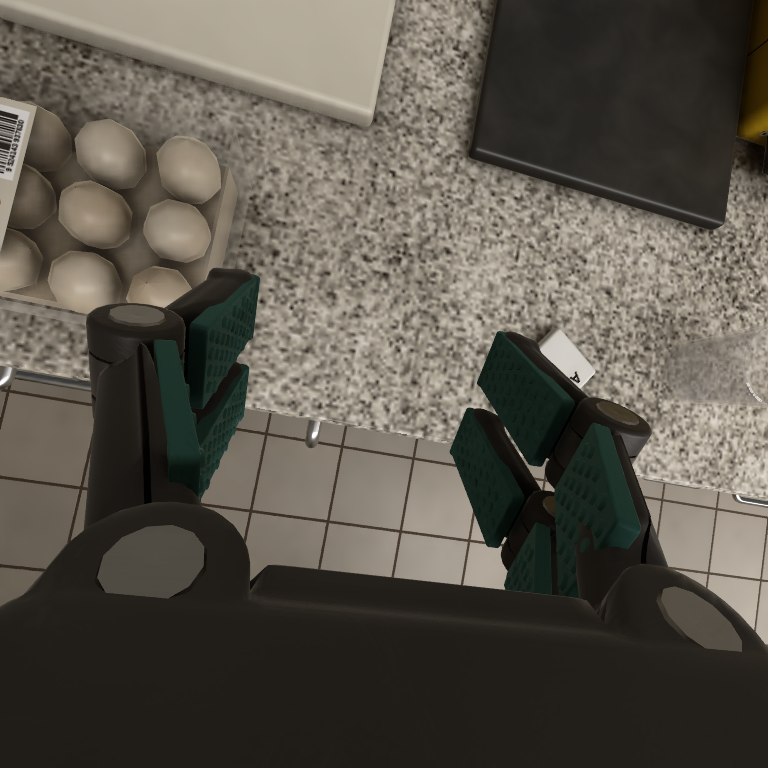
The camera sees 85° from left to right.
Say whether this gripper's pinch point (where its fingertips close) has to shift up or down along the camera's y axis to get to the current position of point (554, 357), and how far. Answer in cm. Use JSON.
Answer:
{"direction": "up", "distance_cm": 2.4}

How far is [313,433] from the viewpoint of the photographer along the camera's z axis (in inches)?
14.67

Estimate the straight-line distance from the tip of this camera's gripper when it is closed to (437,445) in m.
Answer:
1.049

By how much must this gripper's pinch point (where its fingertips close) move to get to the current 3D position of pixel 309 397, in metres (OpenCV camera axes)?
(-0.051, 0.007, 0.181)

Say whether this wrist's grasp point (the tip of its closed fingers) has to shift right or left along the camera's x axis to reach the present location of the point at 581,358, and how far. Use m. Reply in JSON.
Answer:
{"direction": "right", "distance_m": 0.166}

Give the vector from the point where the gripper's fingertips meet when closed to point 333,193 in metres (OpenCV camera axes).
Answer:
(-0.034, -0.149, 0.189)

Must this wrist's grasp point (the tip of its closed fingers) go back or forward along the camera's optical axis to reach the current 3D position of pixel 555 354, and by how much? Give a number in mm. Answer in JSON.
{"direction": "forward", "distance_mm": 204}

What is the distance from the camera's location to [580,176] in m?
0.339

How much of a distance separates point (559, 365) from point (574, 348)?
20mm

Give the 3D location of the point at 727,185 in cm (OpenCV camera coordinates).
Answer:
(30.3, -17.5, 36.4)

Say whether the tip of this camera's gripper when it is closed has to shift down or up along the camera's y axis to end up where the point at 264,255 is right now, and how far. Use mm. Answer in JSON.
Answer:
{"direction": "up", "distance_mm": 98}

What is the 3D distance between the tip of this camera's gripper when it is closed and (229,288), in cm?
5.0

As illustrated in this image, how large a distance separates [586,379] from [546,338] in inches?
1.86

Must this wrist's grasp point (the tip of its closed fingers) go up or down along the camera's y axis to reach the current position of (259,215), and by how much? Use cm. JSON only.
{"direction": "up", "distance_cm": 12.8}

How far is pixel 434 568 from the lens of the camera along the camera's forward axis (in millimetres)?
1139

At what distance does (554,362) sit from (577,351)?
0.023 m

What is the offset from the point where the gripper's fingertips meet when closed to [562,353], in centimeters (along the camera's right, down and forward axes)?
(14.9, -2.7, 20.5)

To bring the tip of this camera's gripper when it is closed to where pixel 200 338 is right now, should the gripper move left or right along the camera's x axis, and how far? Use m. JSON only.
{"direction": "left", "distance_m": 0.032}

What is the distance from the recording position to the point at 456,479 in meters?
1.159

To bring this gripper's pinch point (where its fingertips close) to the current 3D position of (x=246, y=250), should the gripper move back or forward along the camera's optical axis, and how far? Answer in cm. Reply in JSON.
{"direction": "forward", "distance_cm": 17.6}
